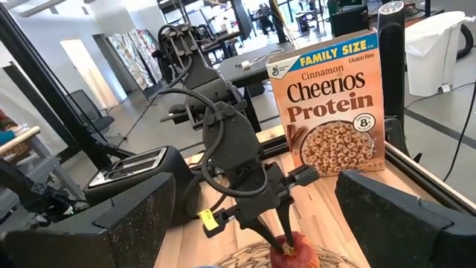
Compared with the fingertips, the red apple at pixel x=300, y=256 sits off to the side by 8.4 centimetres right.
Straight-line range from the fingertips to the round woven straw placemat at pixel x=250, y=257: 41.2 centimetres.
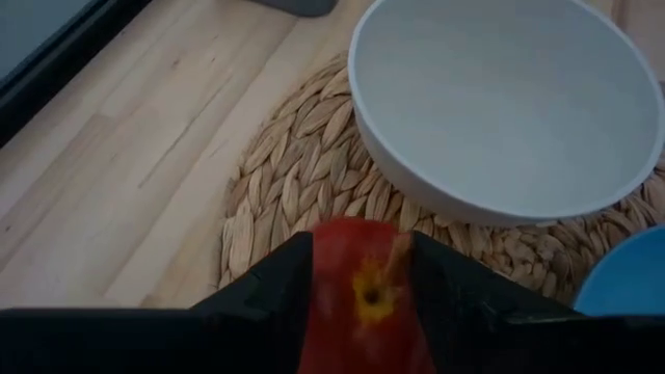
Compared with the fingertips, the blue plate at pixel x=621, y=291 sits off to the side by 14.5 centimetres right.
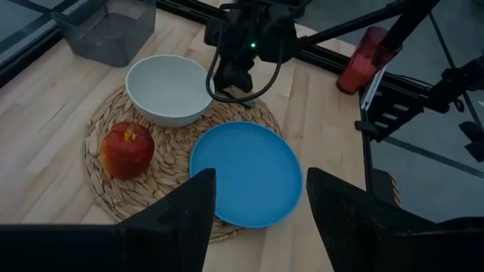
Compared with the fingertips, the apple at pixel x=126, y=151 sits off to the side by 17.1 centimetres left.
